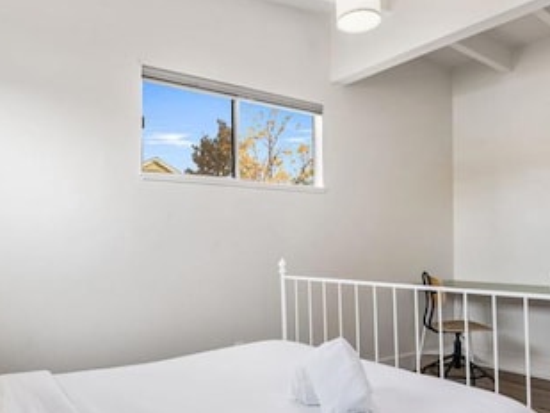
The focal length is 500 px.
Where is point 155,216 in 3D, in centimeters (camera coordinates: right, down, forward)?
(-69, 7, 283)

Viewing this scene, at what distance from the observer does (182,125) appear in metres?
3.10

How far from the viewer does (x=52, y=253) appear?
2494 millimetres

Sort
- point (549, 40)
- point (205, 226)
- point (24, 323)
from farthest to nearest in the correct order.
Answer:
1. point (549, 40)
2. point (205, 226)
3. point (24, 323)

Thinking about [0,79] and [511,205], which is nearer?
[0,79]

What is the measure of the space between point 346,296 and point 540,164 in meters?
1.83

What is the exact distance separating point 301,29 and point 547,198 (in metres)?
2.24

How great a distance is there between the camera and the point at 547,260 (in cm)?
380

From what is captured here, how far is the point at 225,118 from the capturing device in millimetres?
3253

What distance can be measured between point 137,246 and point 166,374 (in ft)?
3.43

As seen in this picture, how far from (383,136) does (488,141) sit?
991 mm

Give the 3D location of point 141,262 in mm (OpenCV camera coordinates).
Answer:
(-753, 323, 2757)

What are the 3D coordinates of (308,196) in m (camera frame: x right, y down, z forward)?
(0.23, -0.06, 3.46)

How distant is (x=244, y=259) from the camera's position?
3.14 metres

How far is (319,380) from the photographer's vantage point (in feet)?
4.61

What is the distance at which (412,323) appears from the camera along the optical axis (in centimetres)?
393

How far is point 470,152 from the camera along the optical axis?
4374mm

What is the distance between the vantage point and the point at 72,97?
2617 millimetres

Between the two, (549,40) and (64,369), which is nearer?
(64,369)

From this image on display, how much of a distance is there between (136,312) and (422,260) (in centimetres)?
247

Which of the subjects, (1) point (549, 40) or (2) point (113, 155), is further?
(1) point (549, 40)

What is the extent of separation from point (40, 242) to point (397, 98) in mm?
2883

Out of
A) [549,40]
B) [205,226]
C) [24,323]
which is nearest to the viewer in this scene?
[24,323]
